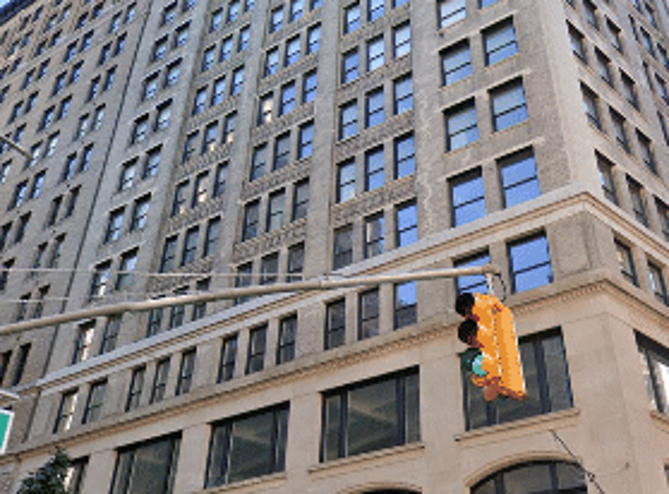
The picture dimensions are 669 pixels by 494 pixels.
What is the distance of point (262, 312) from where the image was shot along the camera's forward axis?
33.7 metres

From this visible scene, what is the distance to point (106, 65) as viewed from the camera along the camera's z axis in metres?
57.9

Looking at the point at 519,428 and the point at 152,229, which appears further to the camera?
the point at 152,229

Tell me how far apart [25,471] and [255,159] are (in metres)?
17.3

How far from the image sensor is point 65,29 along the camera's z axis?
67035 millimetres

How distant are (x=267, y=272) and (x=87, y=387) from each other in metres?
10.8

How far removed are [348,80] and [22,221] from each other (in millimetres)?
26133

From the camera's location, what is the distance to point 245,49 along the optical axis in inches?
1822

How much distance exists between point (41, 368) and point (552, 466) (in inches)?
1115

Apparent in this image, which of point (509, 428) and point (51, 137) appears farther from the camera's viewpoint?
point (51, 137)

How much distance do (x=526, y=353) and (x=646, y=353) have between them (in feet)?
12.2

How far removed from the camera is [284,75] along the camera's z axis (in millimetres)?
41949

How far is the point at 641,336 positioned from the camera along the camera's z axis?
25.7 m

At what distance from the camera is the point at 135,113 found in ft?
167

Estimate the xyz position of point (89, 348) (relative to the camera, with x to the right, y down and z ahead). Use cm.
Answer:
(-1172, 473, 4122)

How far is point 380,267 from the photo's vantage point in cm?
3036

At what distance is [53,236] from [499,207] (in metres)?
30.3

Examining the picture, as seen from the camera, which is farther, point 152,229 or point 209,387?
point 152,229

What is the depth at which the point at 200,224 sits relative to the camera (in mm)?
40281

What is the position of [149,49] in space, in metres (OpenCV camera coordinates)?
(-12.18, -13.18, 54.30)

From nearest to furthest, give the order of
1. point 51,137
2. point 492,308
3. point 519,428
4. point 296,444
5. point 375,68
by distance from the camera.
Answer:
point 492,308 < point 519,428 < point 296,444 < point 375,68 < point 51,137

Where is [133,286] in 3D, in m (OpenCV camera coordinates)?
(-9.84, 1.78, 41.62)

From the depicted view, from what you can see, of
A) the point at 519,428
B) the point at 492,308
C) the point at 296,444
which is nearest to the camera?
the point at 492,308
